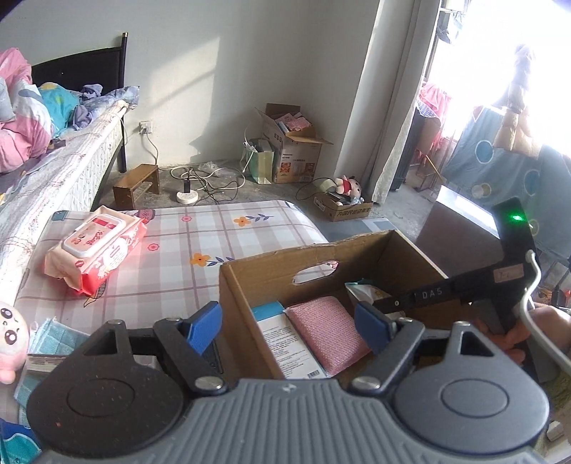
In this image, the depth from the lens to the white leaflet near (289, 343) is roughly 32.4 centimetres.
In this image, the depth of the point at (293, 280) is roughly 37.0 centimetres.
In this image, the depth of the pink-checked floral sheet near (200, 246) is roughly 47.1 centimetres.
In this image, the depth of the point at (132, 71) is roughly 122.4 centimetres.
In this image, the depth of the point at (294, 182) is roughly 182.4 centimetres.
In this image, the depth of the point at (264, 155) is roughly 165.7 centimetres.
